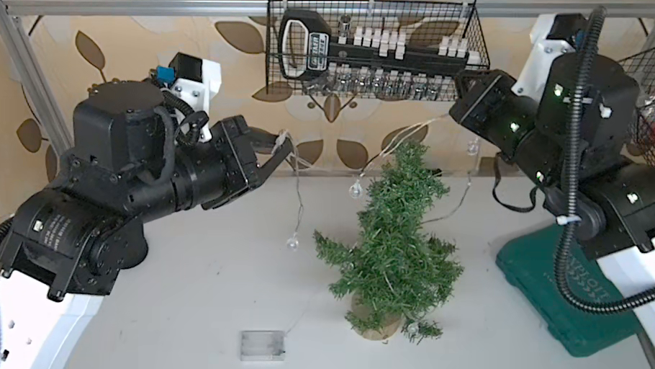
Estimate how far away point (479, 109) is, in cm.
55.2
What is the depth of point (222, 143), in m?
0.488
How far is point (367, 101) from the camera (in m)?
1.136
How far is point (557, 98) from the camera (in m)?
0.439
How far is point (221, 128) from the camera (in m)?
0.482
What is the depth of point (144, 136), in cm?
41.2
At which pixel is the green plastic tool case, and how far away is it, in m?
(525, 272), 1.014 m
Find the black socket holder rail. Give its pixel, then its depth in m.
(308, 46), 0.861 m
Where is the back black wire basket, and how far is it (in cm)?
(328, 37), 84.3 cm
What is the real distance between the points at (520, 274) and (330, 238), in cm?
39.1
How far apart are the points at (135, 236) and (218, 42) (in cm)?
69.0
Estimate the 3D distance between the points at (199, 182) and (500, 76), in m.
0.317
